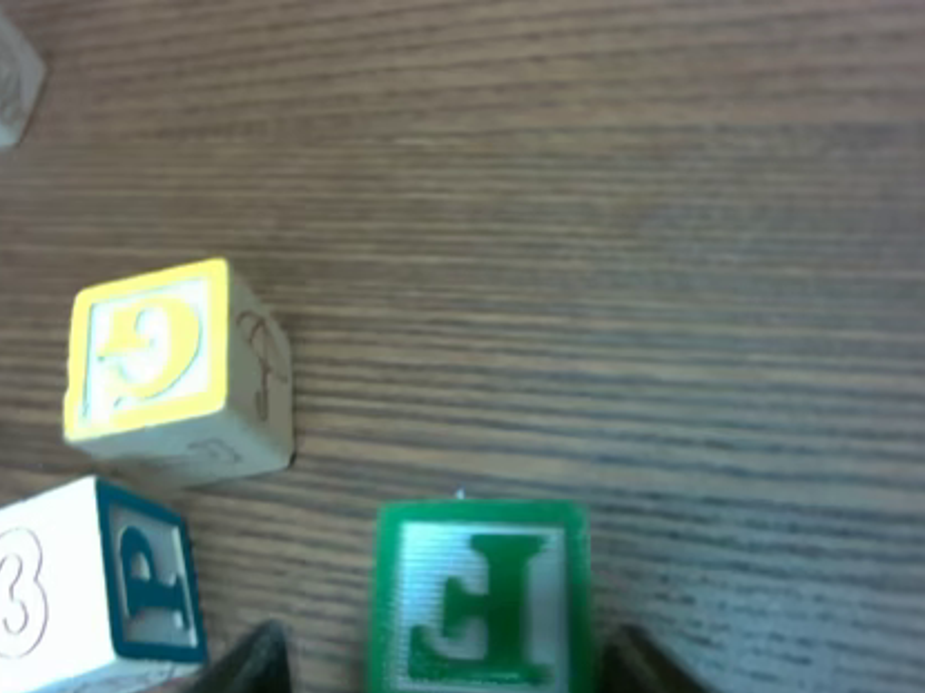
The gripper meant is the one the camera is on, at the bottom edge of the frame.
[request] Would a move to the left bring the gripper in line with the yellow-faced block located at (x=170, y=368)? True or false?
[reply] True
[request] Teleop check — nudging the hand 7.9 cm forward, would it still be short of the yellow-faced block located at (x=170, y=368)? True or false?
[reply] False
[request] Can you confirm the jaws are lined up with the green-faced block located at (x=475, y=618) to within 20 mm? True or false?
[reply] True
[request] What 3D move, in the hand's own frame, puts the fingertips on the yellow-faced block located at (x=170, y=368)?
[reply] Left 4.5 cm, up 2.6 cm, forward 3.9 cm
